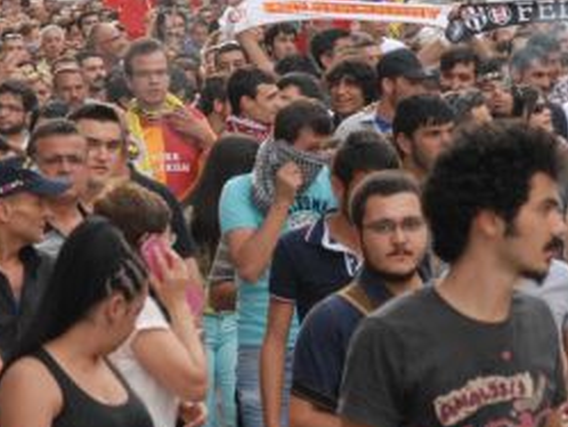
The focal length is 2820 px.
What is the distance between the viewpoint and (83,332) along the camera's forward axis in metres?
6.52

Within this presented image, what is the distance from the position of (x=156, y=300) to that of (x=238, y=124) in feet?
17.6

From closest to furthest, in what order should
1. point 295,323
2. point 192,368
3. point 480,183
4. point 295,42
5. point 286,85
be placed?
point 480,183
point 192,368
point 295,323
point 286,85
point 295,42

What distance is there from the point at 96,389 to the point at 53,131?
360 cm

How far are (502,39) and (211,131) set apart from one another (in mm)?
8654

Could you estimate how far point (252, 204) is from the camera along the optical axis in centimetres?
1011

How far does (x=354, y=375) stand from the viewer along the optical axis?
19.1 ft

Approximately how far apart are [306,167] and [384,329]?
4.44 m

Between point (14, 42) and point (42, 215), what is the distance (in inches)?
758

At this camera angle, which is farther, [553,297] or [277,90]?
[277,90]

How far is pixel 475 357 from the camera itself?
5777 mm

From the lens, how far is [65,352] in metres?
6.51

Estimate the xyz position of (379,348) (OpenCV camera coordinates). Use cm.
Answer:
(20, 28, 577)

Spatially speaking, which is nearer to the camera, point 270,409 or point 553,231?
point 553,231

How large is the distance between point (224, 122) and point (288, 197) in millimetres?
5554

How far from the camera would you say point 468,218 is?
5.87 metres

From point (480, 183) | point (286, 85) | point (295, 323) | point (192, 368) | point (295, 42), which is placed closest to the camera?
point (480, 183)

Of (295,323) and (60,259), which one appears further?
(295,323)

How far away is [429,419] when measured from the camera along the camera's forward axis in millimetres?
5777

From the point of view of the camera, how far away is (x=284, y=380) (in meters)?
8.98

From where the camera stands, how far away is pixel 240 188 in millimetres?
10145

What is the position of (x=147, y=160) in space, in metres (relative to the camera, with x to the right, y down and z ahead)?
(-0.66, -0.25, 13.58)

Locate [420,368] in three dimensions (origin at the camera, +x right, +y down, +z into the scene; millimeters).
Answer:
(279, 316, 5744)
